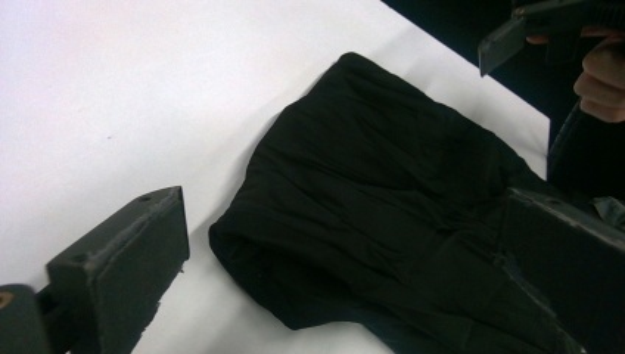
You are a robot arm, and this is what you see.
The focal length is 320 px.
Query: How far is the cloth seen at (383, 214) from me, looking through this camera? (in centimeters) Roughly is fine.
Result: It's about 19 centimeters away.
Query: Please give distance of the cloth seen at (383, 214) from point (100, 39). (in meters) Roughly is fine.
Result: It comes to 0.20 meters.
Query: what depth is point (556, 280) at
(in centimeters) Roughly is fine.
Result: It's roughly 7 centimeters from the lens.
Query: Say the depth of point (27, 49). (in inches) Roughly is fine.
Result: Maybe 7 inches.
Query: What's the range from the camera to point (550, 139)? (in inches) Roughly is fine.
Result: I'd say 15 inches.
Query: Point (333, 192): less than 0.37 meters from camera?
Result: yes
